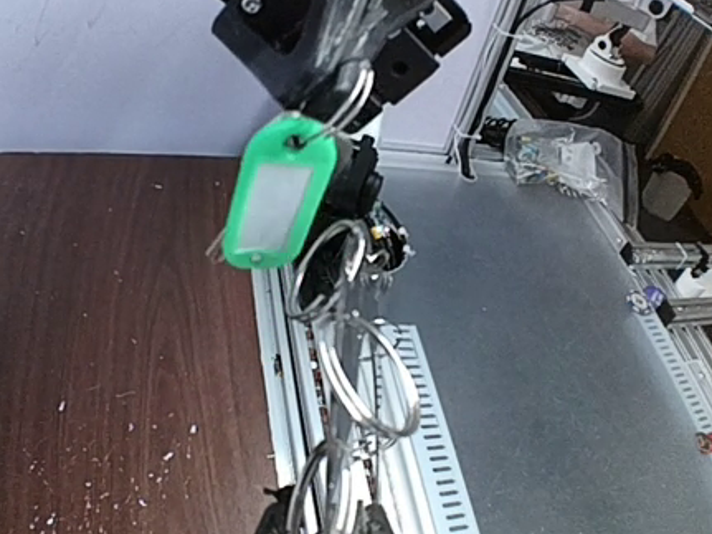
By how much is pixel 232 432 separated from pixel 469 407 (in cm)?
22.8

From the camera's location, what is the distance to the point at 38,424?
1.315 feet

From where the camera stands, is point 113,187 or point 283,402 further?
point 113,187

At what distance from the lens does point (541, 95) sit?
118.0 centimetres

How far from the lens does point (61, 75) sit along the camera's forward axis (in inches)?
24.20

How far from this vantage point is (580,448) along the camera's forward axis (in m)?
0.52

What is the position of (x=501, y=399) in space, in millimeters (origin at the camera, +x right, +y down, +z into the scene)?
(147, 134, 540)

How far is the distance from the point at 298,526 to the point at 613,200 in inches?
34.09

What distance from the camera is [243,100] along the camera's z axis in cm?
70.4

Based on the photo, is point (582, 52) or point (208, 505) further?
point (582, 52)

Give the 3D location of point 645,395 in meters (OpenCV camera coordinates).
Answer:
(0.342, 0.153, 0.586)

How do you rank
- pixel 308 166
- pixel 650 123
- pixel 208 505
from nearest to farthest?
pixel 308 166 → pixel 208 505 → pixel 650 123

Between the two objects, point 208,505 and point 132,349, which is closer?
point 208,505

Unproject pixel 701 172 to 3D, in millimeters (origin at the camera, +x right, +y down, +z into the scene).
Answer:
(1772, -458, 2446)

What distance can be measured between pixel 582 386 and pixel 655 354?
0.483 feet

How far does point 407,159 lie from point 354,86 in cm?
68.2

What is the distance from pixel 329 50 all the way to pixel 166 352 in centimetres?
41.7

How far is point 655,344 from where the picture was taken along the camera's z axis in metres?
0.65

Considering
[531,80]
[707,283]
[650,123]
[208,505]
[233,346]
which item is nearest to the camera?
[208,505]

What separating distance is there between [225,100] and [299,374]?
15.46 inches

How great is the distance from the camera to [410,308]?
59.9 cm

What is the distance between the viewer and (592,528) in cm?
45.6

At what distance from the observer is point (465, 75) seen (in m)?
0.75
